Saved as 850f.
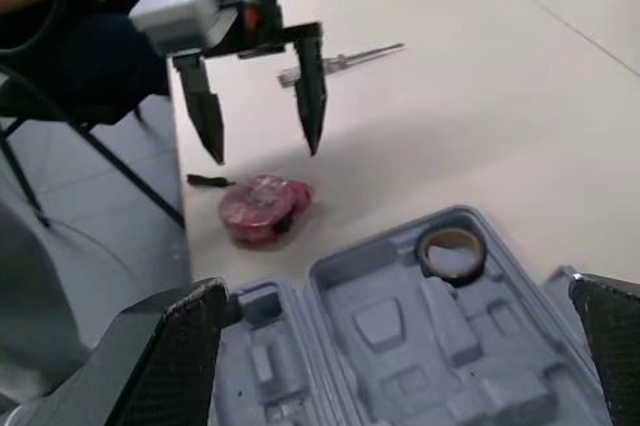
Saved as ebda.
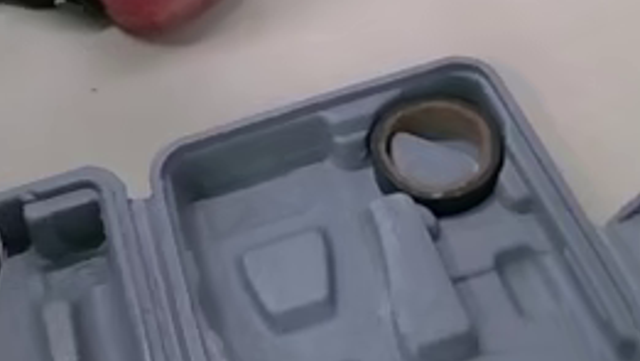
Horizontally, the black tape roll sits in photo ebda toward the right.
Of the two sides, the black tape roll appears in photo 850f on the right.
